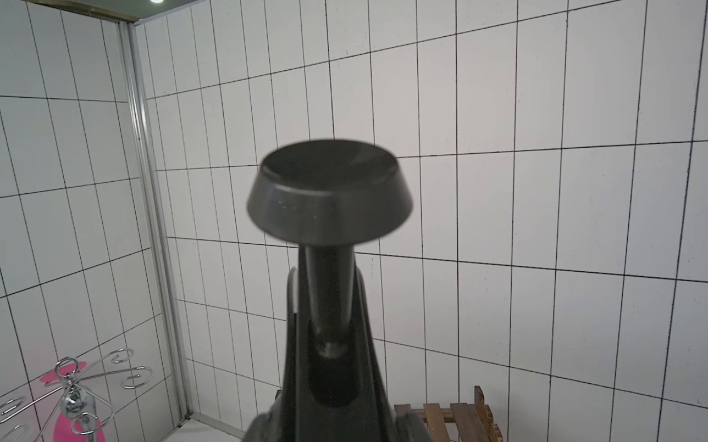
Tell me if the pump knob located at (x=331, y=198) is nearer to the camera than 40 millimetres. no
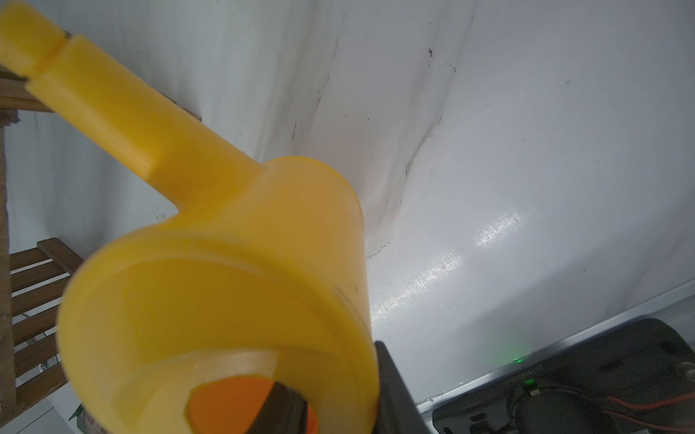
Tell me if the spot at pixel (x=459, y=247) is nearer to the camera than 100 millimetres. no
